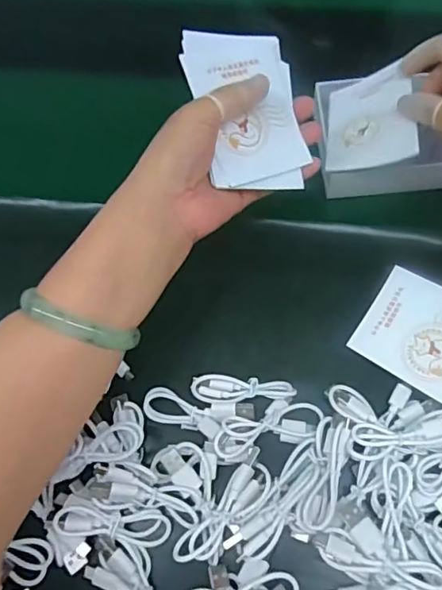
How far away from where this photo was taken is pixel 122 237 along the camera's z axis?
0.297 metres

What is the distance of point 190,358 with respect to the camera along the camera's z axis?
1.263 feet

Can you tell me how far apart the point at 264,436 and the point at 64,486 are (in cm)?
13.2

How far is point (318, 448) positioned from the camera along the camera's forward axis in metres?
0.342

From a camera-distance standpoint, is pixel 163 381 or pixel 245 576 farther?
pixel 163 381

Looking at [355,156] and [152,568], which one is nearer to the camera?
[152,568]

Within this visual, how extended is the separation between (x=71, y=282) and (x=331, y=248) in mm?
201

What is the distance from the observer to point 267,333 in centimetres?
39.0

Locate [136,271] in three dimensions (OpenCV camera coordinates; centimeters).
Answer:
(-4.8, -1.4, 30.2)

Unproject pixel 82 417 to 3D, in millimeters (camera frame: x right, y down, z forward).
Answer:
(-77, 68, 303)

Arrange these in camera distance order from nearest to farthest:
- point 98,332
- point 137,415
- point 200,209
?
point 98,332, point 200,209, point 137,415

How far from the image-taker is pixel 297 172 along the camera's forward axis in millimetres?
358

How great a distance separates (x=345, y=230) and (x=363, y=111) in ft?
0.321

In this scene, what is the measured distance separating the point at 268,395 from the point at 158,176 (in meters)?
0.164

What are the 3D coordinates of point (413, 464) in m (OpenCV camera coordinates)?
(0.120, 0.105, 0.329)

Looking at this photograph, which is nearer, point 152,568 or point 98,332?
point 98,332

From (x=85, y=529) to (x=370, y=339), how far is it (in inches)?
8.77

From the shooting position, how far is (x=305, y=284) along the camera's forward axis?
397mm

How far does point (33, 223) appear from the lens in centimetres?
43.4

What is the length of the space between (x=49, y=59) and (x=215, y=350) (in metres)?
0.842

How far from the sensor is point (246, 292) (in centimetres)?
39.9

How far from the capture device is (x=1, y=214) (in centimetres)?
43.7

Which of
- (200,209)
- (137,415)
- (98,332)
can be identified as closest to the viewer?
(98,332)
